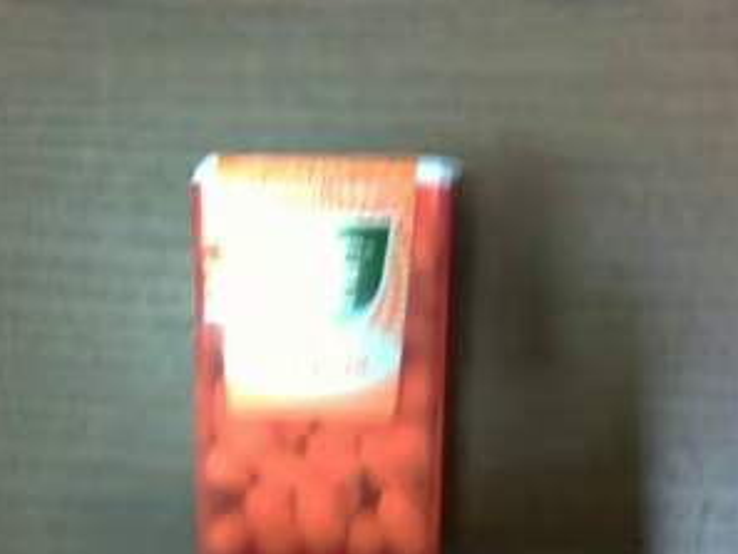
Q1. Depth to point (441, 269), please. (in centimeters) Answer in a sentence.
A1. The range from the camera to point (441, 269) is 11.7 cm.

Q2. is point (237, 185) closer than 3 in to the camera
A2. no

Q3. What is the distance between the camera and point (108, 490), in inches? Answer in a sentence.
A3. The distance between the lens and point (108, 490) is 5.3 in.

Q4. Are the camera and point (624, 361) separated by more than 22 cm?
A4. no

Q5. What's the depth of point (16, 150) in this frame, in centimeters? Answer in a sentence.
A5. The camera sees point (16, 150) at a depth of 13.9 cm.

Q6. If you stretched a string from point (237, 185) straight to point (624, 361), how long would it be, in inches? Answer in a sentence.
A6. The distance separating point (237, 185) and point (624, 361) is roughly 2.6 in.

